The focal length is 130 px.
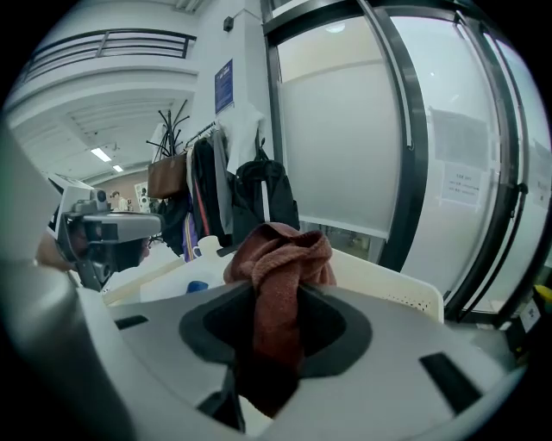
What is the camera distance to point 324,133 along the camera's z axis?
80.9 centimetres

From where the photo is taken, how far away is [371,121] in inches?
23.08

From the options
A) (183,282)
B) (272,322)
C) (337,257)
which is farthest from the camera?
(183,282)

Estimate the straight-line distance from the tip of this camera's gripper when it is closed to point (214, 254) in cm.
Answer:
47.0

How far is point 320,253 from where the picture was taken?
0.10 meters

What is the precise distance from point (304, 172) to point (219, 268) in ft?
3.02

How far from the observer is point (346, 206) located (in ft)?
2.93

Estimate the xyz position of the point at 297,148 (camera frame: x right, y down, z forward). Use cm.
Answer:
(17.9, -57.6, 98.8)

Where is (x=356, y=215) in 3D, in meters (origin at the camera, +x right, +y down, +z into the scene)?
(0.593, -0.019, 0.860)

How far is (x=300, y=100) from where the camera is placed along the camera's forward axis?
0.81 metres

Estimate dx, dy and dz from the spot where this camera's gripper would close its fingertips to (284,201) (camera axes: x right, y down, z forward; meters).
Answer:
(0.047, -0.128, 0.479)

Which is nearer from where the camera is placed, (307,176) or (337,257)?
(337,257)

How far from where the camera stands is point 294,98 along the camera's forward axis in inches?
32.64

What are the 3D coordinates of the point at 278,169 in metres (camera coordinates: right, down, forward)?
(0.013, -0.240, 0.609)

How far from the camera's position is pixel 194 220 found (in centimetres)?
87.2

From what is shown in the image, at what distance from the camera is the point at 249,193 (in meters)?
0.62

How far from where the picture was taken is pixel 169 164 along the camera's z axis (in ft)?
2.34

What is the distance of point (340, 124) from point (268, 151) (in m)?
0.58

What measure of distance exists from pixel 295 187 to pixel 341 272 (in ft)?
3.13

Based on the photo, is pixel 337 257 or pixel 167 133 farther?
pixel 167 133

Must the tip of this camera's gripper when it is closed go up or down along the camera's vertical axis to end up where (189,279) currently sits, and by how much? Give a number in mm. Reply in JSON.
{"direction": "down", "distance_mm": 187}

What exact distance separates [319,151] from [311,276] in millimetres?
1004

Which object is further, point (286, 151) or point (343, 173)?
point (286, 151)

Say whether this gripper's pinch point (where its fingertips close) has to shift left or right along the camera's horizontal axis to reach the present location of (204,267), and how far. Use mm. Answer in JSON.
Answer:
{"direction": "left", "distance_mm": 284}

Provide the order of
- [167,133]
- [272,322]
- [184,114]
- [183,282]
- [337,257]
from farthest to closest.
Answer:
1. [184,114]
2. [167,133]
3. [183,282]
4. [337,257]
5. [272,322]

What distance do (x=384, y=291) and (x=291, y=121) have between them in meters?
1.20

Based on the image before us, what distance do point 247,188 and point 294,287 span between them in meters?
0.57
